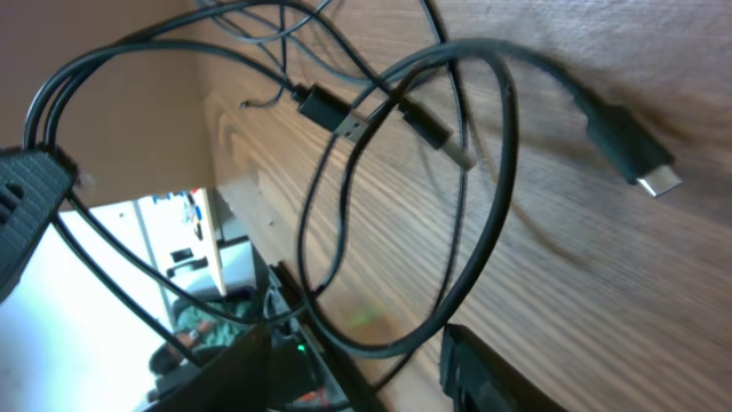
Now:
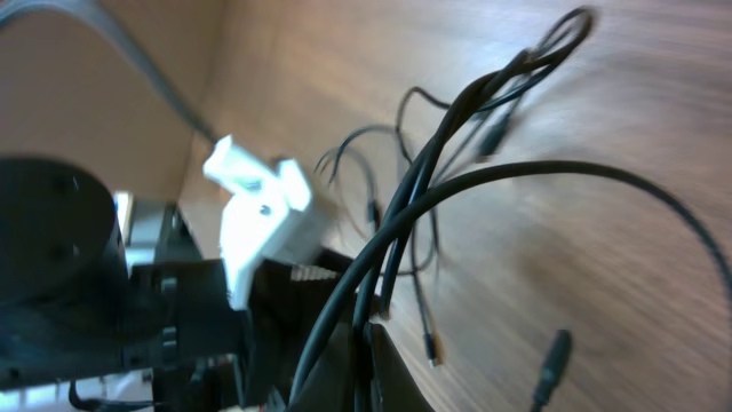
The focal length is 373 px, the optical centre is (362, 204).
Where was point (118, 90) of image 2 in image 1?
[107, 84]
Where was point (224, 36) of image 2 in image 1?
out of view
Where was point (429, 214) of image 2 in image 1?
[439, 49]
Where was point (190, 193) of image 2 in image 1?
[221, 176]
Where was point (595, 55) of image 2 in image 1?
out of view
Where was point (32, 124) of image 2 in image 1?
hidden
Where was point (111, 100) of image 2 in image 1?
[105, 96]
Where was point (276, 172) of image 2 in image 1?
moved
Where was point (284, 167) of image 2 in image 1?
moved
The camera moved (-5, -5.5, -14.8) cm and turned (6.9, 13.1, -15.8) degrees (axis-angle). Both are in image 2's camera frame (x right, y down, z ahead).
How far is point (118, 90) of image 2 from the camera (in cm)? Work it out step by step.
Match in image 1: (107, 84)
Lens distortion: small
Without the rotation = (107, 84) rotated by (-6.9, -13.1, 15.8) degrees = (21, 27)
Parallax in x = 21 - 118 = -97 px
Pixels from centre = 21 - 362 = -341 px
Depth = (focal length * move right - pixels from centre * move ahead) / parallax = (373 * (-5) - (-341) * (-14.8)) / (-97) = (-1865 - 5046.8) / (-97) = -6911.8 / (-97) = 71.3 cm
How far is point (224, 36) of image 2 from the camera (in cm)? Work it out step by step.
Match in image 1: out of view, so can't triangulate
Depth ≈ 72.6 cm
